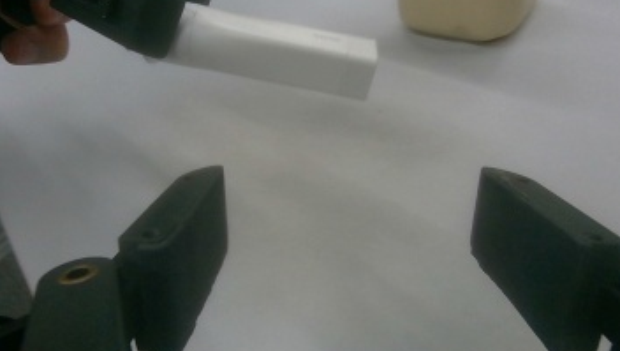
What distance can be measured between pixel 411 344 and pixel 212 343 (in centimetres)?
8.2

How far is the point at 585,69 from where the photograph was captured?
221 millimetres

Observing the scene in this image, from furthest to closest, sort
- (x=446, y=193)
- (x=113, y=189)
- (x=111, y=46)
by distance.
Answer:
(x=111, y=46) > (x=113, y=189) > (x=446, y=193)

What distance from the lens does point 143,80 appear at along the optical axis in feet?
1.052

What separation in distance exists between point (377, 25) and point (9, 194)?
291mm

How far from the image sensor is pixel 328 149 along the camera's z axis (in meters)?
0.225

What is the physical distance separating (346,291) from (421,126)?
0.107 m

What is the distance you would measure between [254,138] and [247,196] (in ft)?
0.151

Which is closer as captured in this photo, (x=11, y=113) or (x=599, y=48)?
(x=599, y=48)

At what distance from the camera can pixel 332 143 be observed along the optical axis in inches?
8.91

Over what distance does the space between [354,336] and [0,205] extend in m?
0.248

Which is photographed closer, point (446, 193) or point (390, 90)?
point (446, 193)

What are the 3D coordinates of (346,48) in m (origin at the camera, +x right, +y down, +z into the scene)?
(0.014, -0.048, 0.144)

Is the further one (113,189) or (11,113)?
(11,113)

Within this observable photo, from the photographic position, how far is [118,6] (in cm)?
12.6

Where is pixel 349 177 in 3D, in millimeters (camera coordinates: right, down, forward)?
(21, 1, 208)

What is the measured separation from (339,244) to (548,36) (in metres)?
0.201

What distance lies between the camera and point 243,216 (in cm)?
20.6

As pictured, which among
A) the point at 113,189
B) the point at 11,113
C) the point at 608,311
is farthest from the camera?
the point at 11,113

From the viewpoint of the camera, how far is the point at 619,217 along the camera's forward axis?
161 millimetres

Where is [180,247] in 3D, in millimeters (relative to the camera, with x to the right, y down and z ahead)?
(-24, 13, 70)

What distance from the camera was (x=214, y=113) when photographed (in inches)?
10.65

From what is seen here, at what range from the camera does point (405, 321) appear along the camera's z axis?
6.05 inches
